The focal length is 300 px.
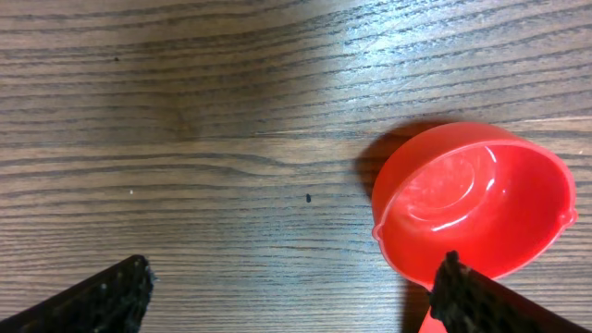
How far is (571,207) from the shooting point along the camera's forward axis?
9.9 cm

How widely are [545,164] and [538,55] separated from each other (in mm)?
46

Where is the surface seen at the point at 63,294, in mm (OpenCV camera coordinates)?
(-52, 29, 67)

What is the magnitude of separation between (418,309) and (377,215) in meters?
0.09

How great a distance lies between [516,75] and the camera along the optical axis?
115 mm

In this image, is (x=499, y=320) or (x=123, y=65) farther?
(x=123, y=65)

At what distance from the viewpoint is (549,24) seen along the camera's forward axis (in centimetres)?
10.8

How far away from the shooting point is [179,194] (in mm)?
137

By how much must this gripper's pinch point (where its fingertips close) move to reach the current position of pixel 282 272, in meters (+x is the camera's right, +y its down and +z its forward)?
(-0.006, 0.020, 0.057)

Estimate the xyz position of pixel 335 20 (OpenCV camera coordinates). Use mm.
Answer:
(14, -54, 110)

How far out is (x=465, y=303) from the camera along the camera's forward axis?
8.0 centimetres

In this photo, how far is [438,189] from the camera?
0.423ft

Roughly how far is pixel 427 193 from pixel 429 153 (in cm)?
4.0

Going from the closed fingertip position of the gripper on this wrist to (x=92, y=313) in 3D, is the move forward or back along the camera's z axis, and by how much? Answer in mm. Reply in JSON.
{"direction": "back", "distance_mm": 26}

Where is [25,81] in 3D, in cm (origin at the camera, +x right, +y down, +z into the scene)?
(-11.0, -3.5, 12.0)

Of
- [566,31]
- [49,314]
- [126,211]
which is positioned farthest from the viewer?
[126,211]

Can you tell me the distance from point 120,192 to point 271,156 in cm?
7.3

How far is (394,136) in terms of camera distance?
0.409 ft

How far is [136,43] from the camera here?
0.374ft

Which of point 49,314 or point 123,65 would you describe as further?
point 123,65

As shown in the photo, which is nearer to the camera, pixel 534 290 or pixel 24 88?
pixel 24 88

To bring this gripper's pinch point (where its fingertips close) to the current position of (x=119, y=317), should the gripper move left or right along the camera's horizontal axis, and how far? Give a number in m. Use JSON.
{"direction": "left", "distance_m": 0.048}

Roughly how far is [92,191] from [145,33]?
0.252ft

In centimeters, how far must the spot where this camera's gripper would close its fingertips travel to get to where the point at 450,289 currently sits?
4.7

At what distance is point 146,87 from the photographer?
12.0cm

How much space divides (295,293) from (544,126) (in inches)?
5.37

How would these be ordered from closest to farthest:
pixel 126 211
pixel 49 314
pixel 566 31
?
1. pixel 49 314
2. pixel 566 31
3. pixel 126 211
